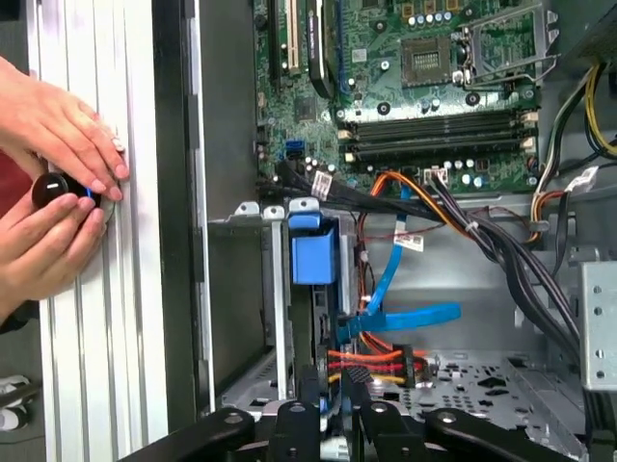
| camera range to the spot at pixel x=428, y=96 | 33 cm. |
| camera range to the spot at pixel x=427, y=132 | 32 cm. |
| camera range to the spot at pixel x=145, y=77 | 42 cm. |
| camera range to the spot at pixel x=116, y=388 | 43 cm. |
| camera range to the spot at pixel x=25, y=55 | 48 cm. |
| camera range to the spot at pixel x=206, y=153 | 26 cm. |
